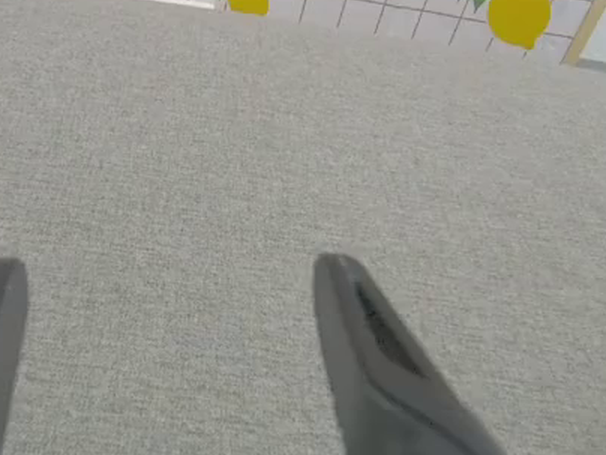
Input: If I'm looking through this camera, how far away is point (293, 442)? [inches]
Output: 8.5in
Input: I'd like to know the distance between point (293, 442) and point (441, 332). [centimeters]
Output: 7.1cm
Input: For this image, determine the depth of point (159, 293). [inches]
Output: 9.5in
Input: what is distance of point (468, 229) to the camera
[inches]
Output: 12.1in
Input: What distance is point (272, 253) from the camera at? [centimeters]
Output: 26.9cm
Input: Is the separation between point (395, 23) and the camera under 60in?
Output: Yep
